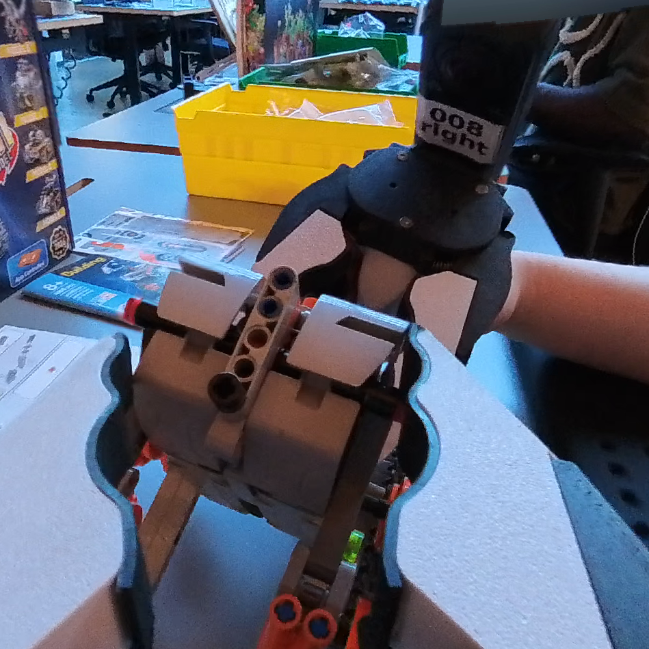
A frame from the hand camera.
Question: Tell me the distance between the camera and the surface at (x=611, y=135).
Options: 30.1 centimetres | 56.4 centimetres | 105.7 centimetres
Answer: 105.7 centimetres

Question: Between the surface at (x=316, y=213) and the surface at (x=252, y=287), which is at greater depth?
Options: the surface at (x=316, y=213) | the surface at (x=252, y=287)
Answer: the surface at (x=316, y=213)

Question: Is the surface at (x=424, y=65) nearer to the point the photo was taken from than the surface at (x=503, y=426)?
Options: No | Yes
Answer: No

